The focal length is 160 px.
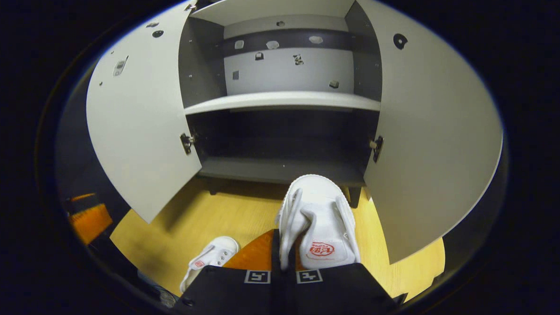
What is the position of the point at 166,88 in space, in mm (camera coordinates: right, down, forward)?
(-263, -187, 237)

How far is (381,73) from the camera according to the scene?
216mm

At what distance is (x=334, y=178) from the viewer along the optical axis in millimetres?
344

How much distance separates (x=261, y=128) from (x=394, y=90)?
51.0cm

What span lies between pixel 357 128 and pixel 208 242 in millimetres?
564

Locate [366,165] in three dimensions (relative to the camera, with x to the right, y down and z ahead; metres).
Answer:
(0.211, 0.019, 0.322)

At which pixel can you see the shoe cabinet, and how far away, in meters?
[280, 103], 0.267 meters

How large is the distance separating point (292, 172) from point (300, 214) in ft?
0.812

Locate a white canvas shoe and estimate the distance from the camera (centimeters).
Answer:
(320, 221), 11.4 centimeters

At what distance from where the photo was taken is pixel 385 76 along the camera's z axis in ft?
0.606

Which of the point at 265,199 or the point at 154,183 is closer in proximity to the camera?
the point at 154,183

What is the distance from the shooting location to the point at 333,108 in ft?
1.706

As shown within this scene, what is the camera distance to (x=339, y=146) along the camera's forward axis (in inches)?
19.17

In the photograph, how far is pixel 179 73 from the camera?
26.1cm

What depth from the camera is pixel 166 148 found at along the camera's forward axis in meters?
0.274

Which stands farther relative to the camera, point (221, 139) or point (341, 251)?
point (221, 139)

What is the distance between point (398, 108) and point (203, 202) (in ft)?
1.922

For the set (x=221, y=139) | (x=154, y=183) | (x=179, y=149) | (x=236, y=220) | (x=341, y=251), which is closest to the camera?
(x=341, y=251)

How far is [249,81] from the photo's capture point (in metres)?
0.509
